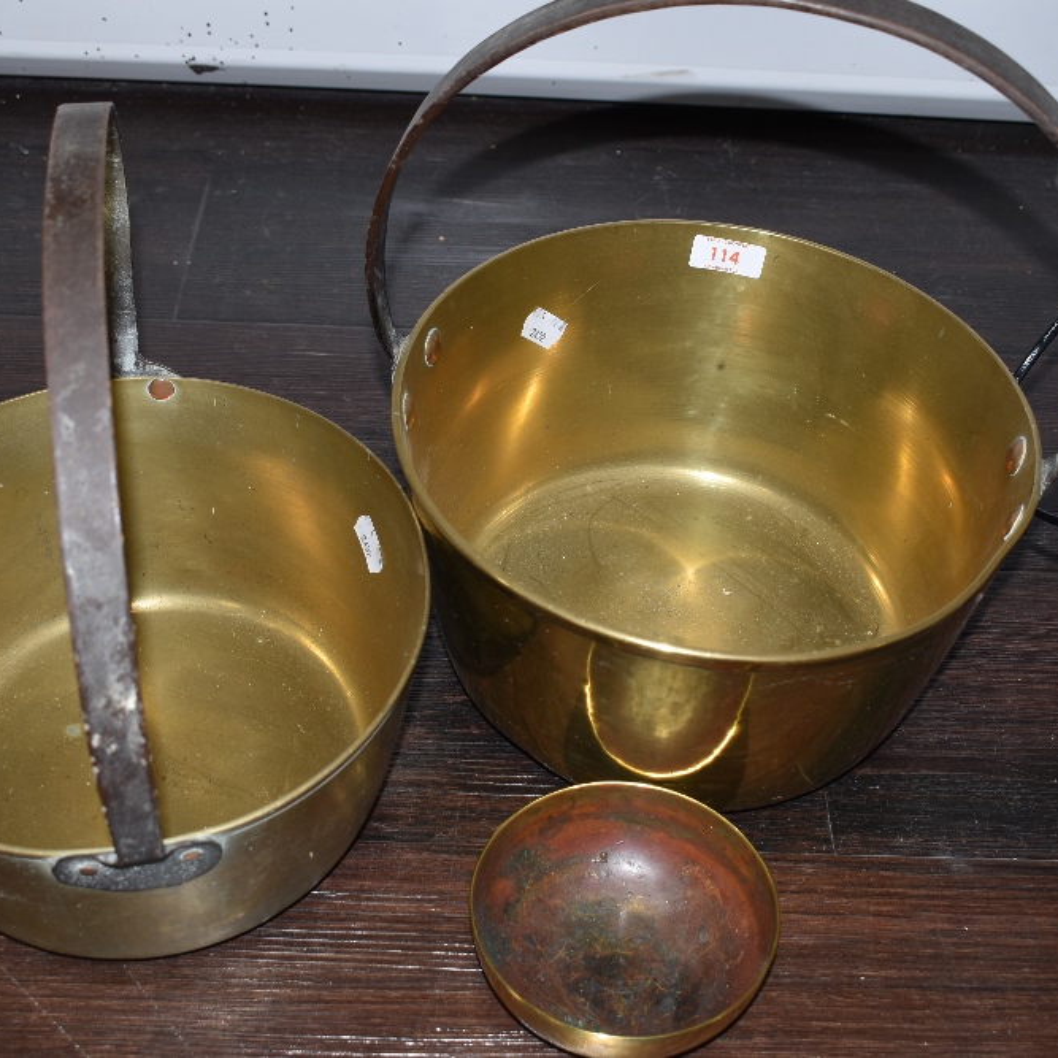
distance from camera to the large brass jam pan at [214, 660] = 1135 mm
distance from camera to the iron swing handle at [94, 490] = 853 mm
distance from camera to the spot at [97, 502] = 853 mm
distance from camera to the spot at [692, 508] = 1233 mm
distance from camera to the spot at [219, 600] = 1166 mm
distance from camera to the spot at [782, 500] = 1242 mm
